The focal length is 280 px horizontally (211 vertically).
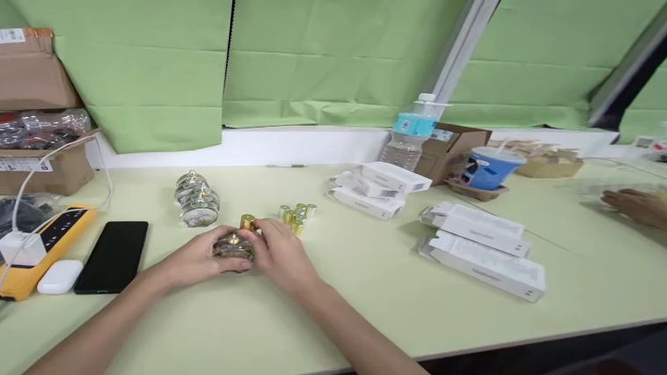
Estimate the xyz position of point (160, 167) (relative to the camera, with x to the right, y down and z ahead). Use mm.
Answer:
(-443, -53, 650)

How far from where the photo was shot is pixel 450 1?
0.832 meters

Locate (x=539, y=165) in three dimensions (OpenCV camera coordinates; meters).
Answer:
(0.562, -0.112, 1.140)

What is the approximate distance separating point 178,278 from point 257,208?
0.280m

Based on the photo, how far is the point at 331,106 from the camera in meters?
0.930

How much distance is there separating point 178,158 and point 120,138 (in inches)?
6.80

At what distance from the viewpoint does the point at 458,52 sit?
0.933m

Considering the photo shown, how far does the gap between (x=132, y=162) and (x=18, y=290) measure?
1.417 ft

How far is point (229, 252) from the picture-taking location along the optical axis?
0.425 m

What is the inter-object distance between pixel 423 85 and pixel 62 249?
113.3cm

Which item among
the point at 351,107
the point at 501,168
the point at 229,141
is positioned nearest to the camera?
the point at 229,141

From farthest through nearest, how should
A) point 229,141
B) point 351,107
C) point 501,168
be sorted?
1. point 351,107
2. point 501,168
3. point 229,141

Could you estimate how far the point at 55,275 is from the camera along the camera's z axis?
31.0 centimetres

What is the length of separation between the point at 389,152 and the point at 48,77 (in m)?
0.889

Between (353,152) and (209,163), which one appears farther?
(353,152)

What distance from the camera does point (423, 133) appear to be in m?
0.829

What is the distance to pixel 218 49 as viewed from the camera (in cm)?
55.8

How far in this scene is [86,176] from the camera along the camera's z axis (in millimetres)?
499

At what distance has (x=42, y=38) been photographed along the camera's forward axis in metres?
0.308

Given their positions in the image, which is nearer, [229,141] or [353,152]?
[229,141]

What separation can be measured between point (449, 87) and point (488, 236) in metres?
0.651

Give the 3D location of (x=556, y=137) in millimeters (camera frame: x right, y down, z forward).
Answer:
(714, -259, 1326)
